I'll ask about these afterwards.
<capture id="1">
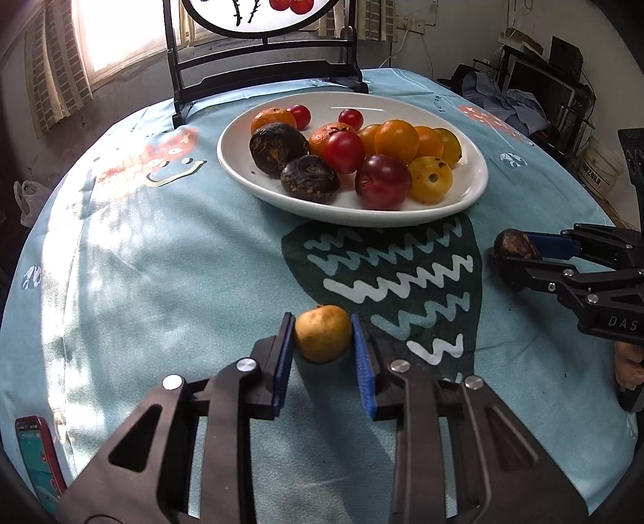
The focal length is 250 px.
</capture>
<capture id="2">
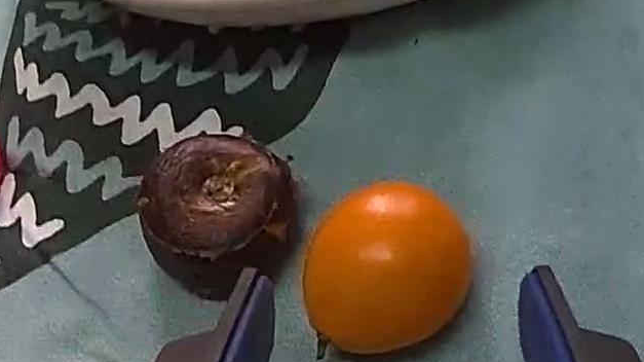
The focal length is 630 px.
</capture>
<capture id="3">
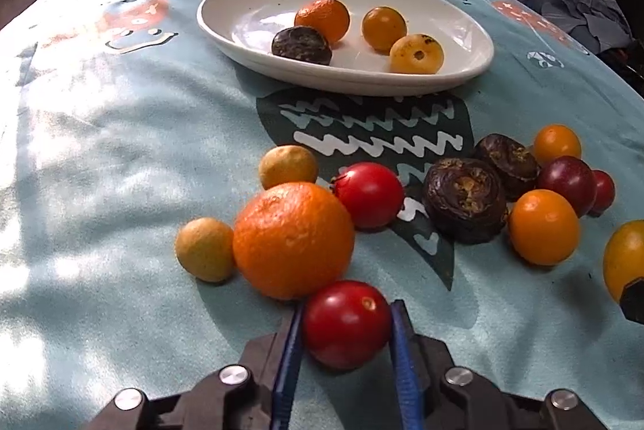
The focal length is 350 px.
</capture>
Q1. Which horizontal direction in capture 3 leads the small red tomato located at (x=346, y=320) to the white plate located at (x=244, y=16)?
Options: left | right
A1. left

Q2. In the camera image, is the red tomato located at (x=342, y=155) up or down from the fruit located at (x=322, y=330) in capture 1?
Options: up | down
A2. up

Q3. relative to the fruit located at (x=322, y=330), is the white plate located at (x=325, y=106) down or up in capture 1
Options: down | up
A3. up

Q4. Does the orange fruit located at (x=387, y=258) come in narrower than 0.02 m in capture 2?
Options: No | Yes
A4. No

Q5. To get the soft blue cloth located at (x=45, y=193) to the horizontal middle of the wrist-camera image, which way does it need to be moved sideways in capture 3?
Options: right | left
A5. right

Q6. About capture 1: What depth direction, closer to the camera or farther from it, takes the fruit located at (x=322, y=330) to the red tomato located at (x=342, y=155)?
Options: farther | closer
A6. farther

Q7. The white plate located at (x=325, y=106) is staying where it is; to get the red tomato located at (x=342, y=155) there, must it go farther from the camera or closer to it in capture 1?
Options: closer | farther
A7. farther

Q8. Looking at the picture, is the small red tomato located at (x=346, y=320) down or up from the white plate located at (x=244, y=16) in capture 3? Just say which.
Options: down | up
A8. down

